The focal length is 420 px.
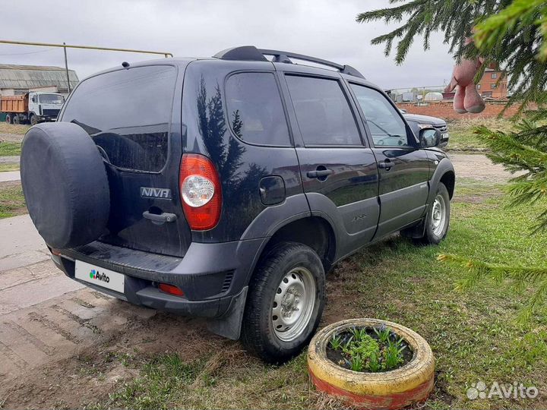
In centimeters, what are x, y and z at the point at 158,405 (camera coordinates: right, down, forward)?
(-62, 108, 225)

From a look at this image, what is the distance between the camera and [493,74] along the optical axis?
3039mm

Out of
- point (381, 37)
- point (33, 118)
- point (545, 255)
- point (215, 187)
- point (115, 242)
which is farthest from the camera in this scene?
point (33, 118)

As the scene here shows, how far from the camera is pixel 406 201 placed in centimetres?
400

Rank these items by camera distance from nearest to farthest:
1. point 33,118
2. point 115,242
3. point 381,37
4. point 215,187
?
point 215,187
point 115,242
point 381,37
point 33,118

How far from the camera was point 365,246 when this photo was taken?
143 inches

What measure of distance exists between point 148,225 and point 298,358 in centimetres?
127

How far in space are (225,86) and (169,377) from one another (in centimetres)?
176

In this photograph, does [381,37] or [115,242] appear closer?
[115,242]

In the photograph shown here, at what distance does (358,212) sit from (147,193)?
165 centimetres

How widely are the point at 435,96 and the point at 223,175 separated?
81.7ft

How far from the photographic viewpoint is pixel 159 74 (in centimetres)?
250

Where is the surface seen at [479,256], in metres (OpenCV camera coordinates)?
(2.17, 0.54, 4.39)

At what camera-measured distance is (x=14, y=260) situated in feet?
14.6

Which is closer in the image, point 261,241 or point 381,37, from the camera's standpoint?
point 261,241

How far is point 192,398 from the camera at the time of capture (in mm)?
2303

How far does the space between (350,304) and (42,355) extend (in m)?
2.28

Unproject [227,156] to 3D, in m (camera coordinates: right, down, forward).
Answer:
(-0.25, -0.27, 2.27)

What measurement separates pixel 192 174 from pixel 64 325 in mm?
1835

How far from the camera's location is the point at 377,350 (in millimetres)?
2373

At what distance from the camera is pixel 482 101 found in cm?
503

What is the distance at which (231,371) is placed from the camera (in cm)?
257
